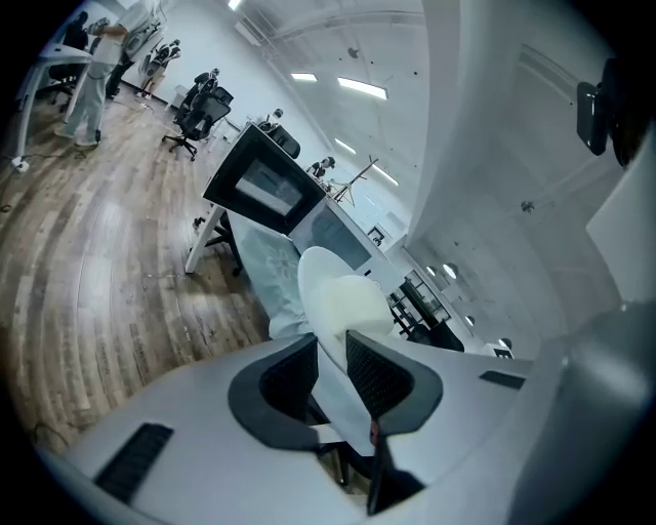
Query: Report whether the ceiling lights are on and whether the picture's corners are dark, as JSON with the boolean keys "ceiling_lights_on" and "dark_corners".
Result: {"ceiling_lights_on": true, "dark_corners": true}
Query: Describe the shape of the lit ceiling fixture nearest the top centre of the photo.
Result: It is a long, narrow rectangle.
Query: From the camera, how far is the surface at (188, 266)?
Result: Approx. 83.1 centimeters
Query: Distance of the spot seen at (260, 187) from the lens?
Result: Approx. 43.2 centimeters
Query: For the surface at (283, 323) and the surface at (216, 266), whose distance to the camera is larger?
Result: The surface at (216, 266)
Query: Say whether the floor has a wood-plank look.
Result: Yes, it does.
